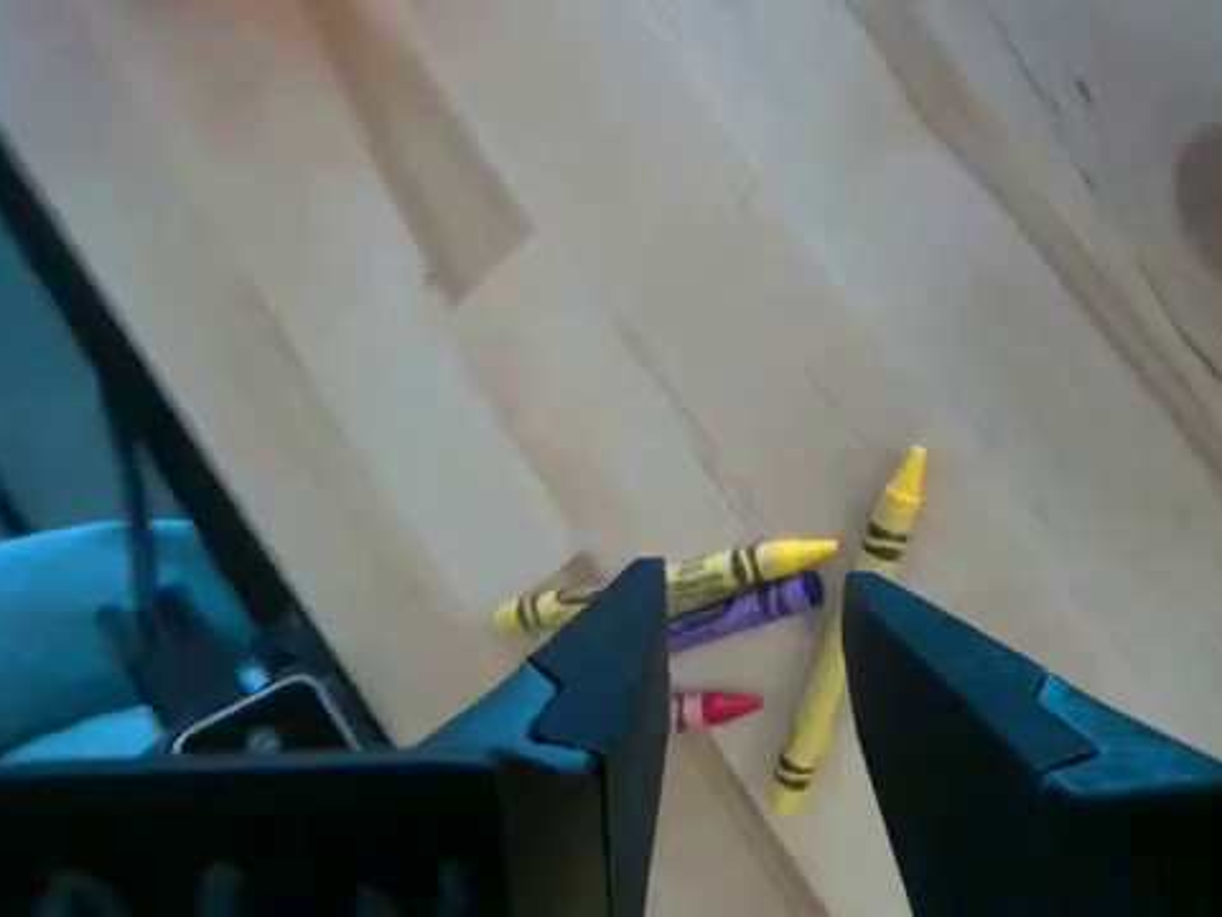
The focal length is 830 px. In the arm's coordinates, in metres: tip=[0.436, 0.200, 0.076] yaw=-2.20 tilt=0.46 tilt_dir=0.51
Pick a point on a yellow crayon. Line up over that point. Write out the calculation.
Yellow crayon: at (899, 500)
Going straight down, the gripper lands at: (888, 491)
Gap right in the image ≈ 0.003 m
Gap up in the image ≈ -0.001 m
Image right, in the arm's axes = (cos(yaw), sin(yaw)) = (cos(-2.20), sin(-2.20)) = (-0.589, -0.808)
Image up, in the arm's axes = (-sin(yaw), cos(yaw)) = (0.808, -0.589)
Move = gap right × image right + gap up × image up = 0.003 × (-0.589, -0.808) + (-0.001) × (0.808, -0.589) = (-0.003, -0.002) m
Goal = tip + move = (0.436, 0.200) + (-0.003, -0.002) = (0.433, 0.198) m
Length of the move = √((-0.003)² + (-0.002)²) = 0.004 m
Lined up to begin with (within 0.02 m)? 0.004 < 0.02, so yes
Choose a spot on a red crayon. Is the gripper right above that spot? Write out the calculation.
Red crayon: at (701, 709)
Going straight down, the gripper lands at: (888, 491)
Gap right in the image ≈ -0.042 m
Gap up in the image ≈ -0.058 m
Image right, in the arm's axes = (cos(yaw), sin(yaw)) = (cos(-2.20), sin(-2.20)) = (-0.589, -0.808)
Image up, in the arm's axes = (-sin(yaw), cos(yaw)) = (0.808, -0.589)
Move = gap right × image right + gap up × image up = -0.042 × (-0.589, -0.808) + (-0.058) × (0.808, -0.589) = (-0.022, 0.068) m
Goal = tip + move = (0.436, 0.200) + (-0.022, 0.068) = (0.414, 0.268) m
Length of the move = √((-0.022)² + 0.068²) = 0.071 m
Lined up (within 0.02 m)? 0.071 ≥ 0.02, so no
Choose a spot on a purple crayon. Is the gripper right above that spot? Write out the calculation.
Purple crayon: at (787, 597)
Going straight down, the gripper lands at: (888, 491)
Gap right in the image ≈ -0.020 m
Gap up in the image ≈ -0.026 m
Image right, in the arm's axes = (cos(yaw), sin(yaw)) = (cos(-2.20), sin(-2.20)) = (-0.589, -0.808)
Image up, in the arm's axes = (-sin(yaw), cos(yaw)) = (0.808, -0.589)
Move = gap right × image right + gap up × image up = -0.020 × (-0.589, -0.808) + (-0.026) × (0.808, -0.589) = (-0.009, 0.031) m
Goal = tip + move = (0.436, 0.200) + (-0.009, 0.031) = (0.427, 0.231) m
Length of the move = √((-0.009)² + 0.031²) = 0.032 m
Lined up (within 0.02 m)? 0.032 ≥ 0.02, so no
